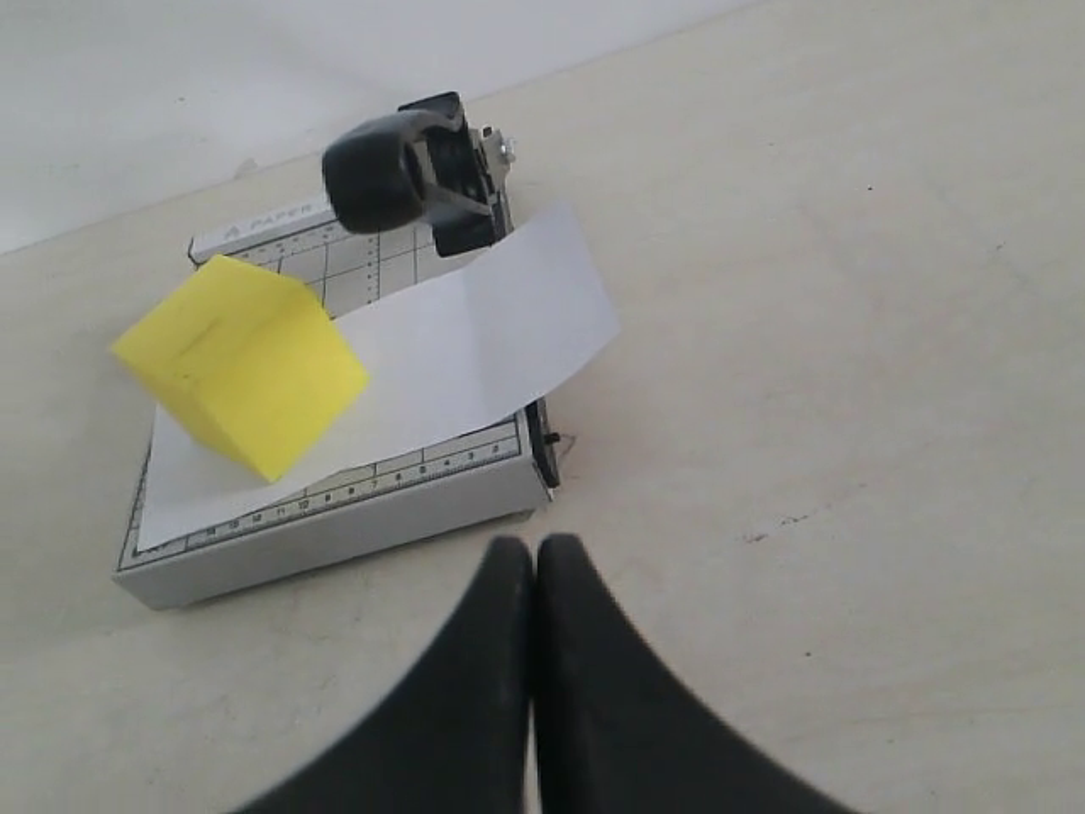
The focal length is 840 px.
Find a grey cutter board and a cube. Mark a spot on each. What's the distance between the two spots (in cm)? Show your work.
Grey cutter board: pixel (480, 475), depth ≈ 32.1 cm
Cube: pixel (243, 355), depth ≈ 31.8 cm
Difference across the image ≈ 10.1 cm
Depth difference = 32.1 − 31.8 = 0.3 cm
Total distance = √(difference across the image² + depth difference²) = √(10.1² + 0.3²) = 10.1 cm
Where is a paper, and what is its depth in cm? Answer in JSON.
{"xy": [472, 343], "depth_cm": 36.7}
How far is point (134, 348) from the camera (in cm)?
33.2
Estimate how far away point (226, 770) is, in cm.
30.9
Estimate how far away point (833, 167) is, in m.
0.436
